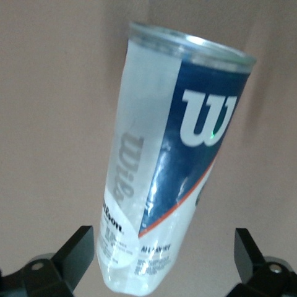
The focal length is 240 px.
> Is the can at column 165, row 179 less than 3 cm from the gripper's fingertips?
No.
